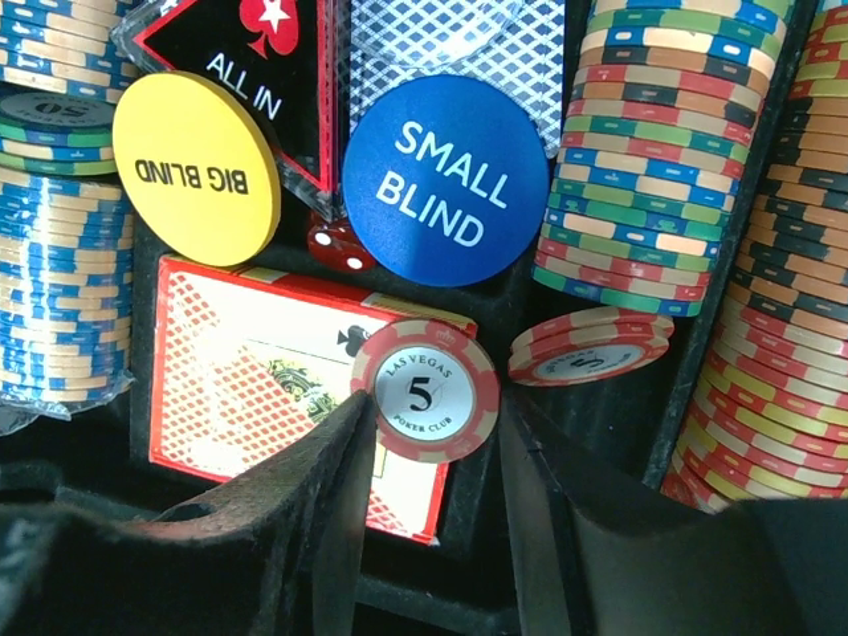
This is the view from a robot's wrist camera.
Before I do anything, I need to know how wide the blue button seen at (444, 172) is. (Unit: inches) About 1.9 in.
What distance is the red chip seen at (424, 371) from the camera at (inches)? About 5.4 in.
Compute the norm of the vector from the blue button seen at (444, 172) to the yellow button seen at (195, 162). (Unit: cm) About 6.1 cm.
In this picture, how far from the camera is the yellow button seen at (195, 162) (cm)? About 13.7 cm.
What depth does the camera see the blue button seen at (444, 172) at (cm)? About 13.2 cm.
